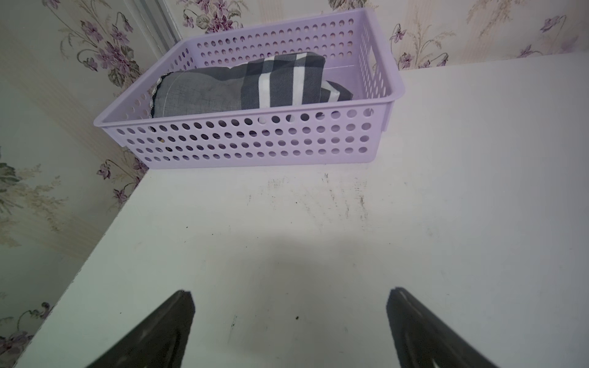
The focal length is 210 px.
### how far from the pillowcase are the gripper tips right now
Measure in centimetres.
24.4 centimeters

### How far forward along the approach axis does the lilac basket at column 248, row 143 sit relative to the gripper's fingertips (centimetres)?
16.6 centimeters

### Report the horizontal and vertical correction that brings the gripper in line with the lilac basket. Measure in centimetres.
left: 5.0 centimeters; up: 1.8 centimeters

